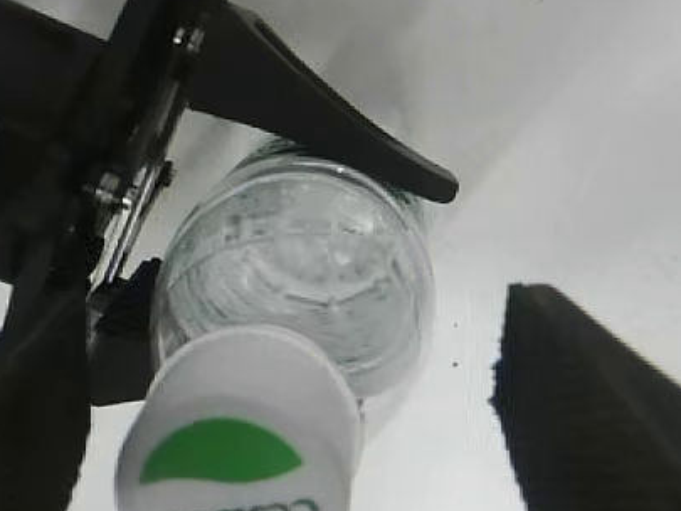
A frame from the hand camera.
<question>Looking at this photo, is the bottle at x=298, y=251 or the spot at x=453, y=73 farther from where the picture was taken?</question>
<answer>The spot at x=453, y=73.</answer>
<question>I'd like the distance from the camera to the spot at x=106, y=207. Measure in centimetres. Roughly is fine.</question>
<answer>Roughly 20 centimetres from the viewpoint.</answer>
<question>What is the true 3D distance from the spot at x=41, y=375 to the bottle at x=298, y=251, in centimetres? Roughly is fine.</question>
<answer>The distance is about 8 centimetres.</answer>
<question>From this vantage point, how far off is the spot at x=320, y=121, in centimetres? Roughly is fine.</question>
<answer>That's 20 centimetres.</answer>
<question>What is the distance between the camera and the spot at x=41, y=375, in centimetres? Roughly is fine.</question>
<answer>I'd say 10 centimetres.</answer>
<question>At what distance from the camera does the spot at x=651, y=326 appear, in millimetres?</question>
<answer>I'd estimate 297 millimetres.</answer>
